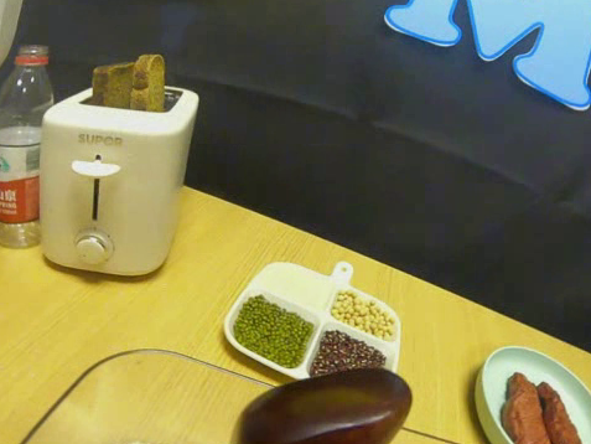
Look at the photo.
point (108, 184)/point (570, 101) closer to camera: Point (108, 184)
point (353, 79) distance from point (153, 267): 41 centimeters
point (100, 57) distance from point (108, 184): 45 centimeters
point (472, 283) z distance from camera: 61 centimeters
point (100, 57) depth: 57 centimeters
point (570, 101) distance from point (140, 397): 70 centimeters
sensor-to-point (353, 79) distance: 55 centimeters
